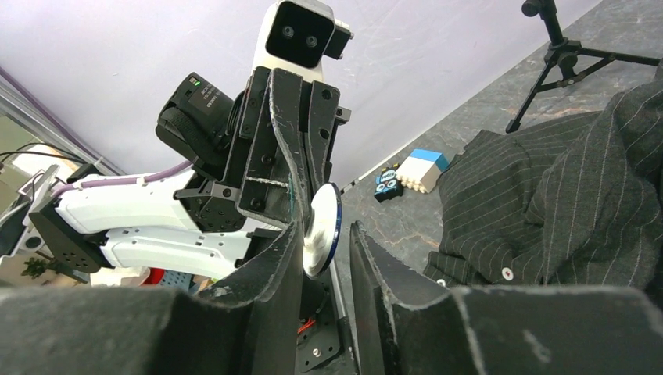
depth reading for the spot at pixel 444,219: 375 millimeters
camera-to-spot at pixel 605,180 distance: 216 millimeters
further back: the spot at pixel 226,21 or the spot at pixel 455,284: the spot at pixel 226,21
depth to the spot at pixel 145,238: 445 millimeters
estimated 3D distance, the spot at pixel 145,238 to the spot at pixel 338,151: 419 millimeters
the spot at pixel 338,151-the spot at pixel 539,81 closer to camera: the spot at pixel 539,81
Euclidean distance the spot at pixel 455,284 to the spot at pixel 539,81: 312 millimeters
